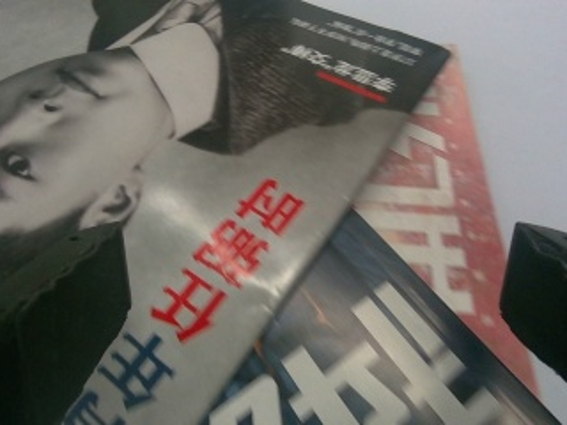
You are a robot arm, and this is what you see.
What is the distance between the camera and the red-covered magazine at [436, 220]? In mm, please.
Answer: 134
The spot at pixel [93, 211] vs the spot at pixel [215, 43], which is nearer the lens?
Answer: spot at pixel [93, 211]
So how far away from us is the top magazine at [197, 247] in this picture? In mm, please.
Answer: 121
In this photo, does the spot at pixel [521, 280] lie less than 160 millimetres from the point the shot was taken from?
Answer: Yes.
